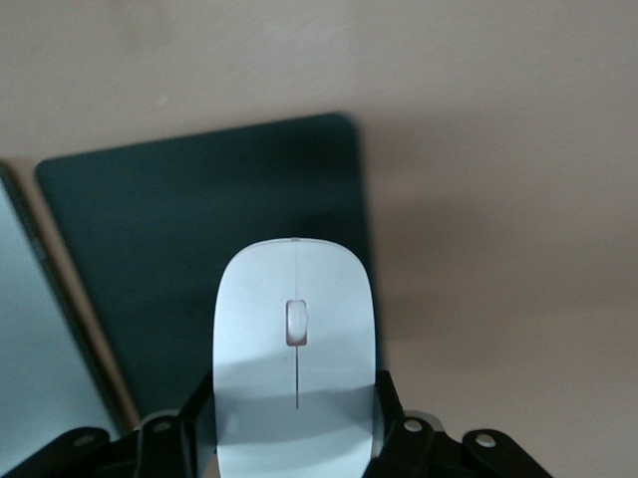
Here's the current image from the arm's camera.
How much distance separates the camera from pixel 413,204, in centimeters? 20.2 cm
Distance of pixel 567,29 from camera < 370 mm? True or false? True
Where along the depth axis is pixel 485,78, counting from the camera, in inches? 7.1 in
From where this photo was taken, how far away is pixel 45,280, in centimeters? 20.2 cm
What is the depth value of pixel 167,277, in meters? 0.212 m
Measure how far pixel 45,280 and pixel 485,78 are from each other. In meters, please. 0.244 m
